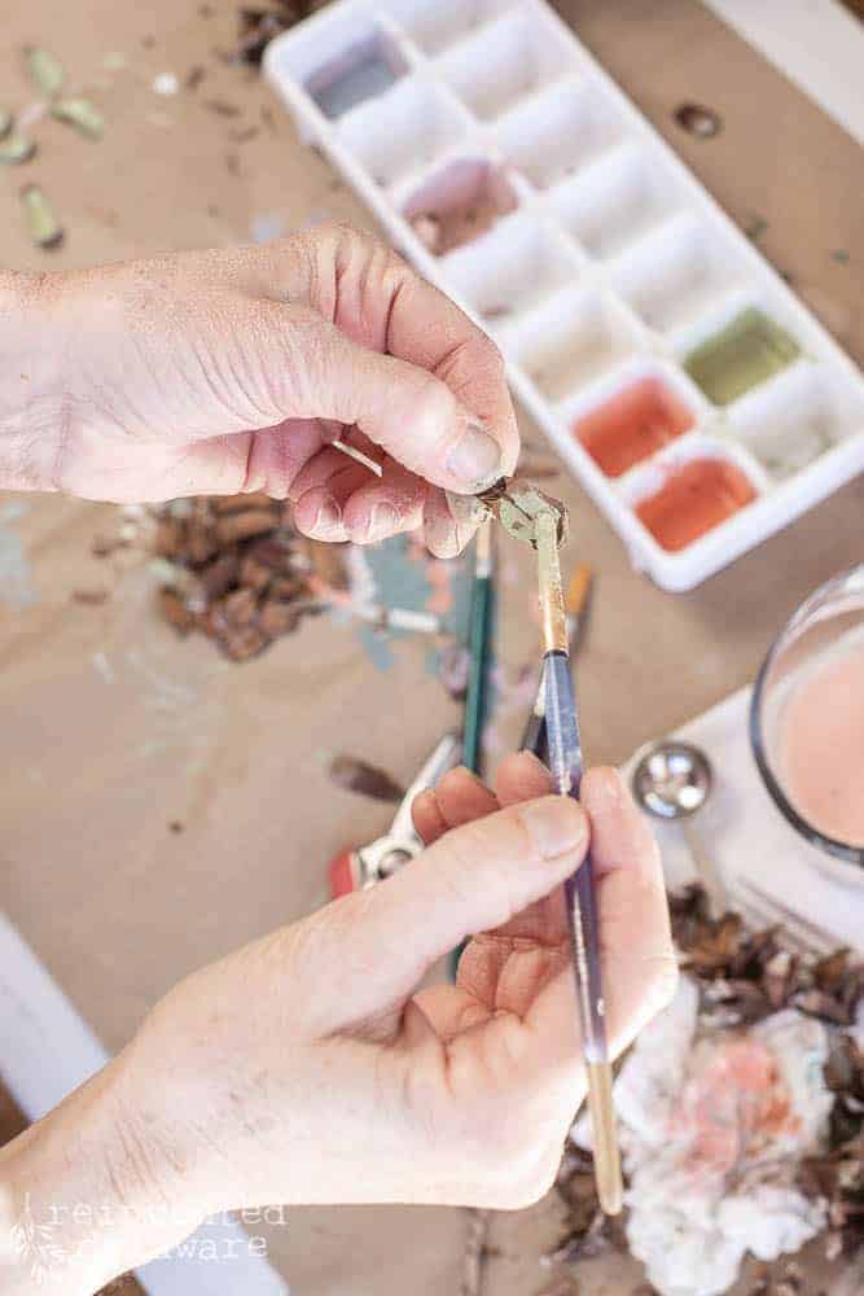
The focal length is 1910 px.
Would you say the metal measuring scoop or the paintbrush at pixel (569,773) is farther from the camera? Use a full sentence.
In this photo, of the metal measuring scoop and the paintbrush at pixel (569,773), the more distant one is the metal measuring scoop.
How far into the scene is the dried plant piece at pixel (523,508), counting from the camera, in cm? Use a full sentence.
The scene depth at the dried plant piece at pixel (523,508) is 50 cm.
Could you tell me whether the dried plant piece at pixel (523,508) would fit into a gap 3 cm wide? (Y/N)
Y
